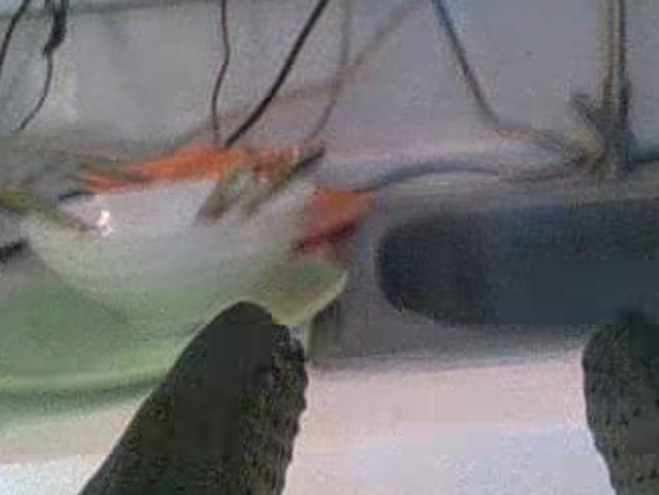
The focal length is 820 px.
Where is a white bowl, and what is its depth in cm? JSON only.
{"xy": [155, 262], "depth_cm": 39.2}
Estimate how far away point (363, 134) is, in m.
0.81
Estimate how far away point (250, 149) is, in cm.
80.0
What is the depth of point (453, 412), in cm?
32.4
